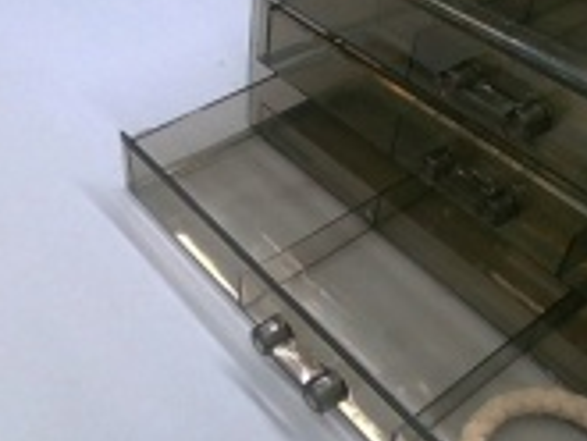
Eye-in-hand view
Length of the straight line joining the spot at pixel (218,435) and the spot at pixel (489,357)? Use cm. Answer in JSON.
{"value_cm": 8.6}

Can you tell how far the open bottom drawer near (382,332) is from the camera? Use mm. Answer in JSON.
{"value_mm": 271}

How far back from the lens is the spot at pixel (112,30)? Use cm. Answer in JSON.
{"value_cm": 40.7}

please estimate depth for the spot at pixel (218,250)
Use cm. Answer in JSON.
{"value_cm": 26.7}

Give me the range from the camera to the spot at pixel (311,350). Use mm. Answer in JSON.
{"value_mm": 242}

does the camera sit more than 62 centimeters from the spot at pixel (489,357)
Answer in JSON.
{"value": false}

